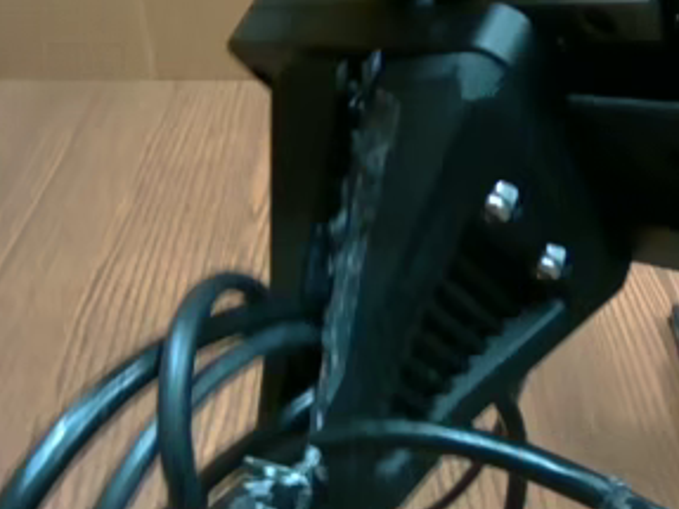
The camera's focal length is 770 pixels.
Point (524, 91) — depth? Estimated at 11.2 centimetres.
Depth of point (616, 102) from the viewer? I'd estimate 11.7 centimetres.
If I'm looking through this camera, how far away is point (488, 384)? Point (488, 384) sits about 13.6 centimetres away.
